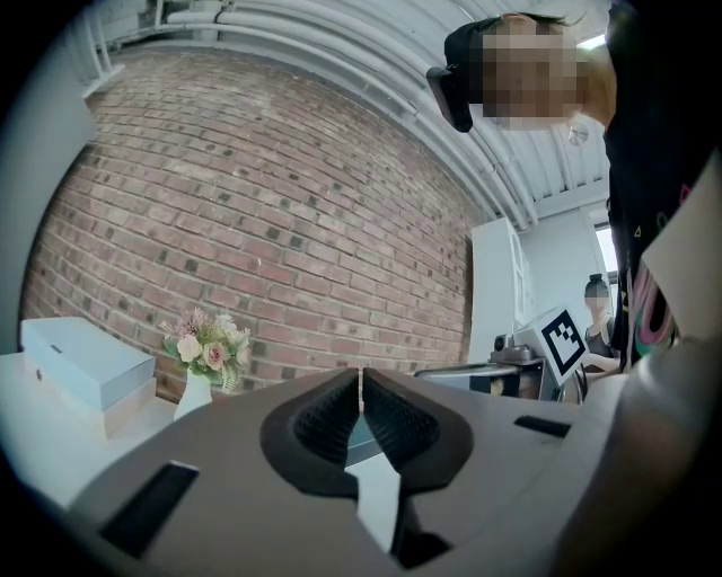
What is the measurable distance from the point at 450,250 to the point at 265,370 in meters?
1.17

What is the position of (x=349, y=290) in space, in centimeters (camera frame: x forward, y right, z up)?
(63.4, -4.2, -1.2)

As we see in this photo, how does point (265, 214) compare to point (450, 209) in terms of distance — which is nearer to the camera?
point (265, 214)

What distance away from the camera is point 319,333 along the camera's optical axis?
558 mm

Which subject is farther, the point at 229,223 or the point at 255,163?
the point at 255,163

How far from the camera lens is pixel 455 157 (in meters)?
1.19

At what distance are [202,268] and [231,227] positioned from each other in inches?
6.18

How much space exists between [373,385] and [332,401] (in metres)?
0.03

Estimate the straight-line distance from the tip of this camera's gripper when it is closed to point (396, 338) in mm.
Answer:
654

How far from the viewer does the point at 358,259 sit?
2.195 feet

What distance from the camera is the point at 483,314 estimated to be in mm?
910

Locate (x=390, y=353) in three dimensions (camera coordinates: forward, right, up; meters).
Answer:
(0.697, 0.130, -0.285)

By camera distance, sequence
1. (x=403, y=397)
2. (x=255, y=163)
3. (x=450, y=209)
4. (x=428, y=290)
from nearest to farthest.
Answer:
(x=403, y=397) → (x=255, y=163) → (x=428, y=290) → (x=450, y=209)

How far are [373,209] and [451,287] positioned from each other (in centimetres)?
67.1

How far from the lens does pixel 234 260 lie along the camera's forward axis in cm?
44.7

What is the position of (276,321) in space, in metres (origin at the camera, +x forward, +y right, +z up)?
(0.493, -0.258, -0.108)

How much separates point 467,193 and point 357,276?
1561 mm

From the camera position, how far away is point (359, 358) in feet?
2.03

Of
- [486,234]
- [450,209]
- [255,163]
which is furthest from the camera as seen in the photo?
[450,209]

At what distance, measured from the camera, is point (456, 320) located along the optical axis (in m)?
0.98

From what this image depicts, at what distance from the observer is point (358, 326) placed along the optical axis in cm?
63.4

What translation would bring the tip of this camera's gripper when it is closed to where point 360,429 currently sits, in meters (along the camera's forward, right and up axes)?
(0.302, -0.008, -0.363)

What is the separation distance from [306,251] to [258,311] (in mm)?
249

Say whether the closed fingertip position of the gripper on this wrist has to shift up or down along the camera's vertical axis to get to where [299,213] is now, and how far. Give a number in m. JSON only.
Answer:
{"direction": "up", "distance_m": 0.318}

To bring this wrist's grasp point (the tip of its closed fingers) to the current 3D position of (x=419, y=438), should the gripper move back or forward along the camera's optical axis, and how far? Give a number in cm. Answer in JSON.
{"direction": "back", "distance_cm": 5.4}

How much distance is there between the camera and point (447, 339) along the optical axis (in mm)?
915

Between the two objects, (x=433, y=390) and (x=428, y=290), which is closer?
(x=433, y=390)
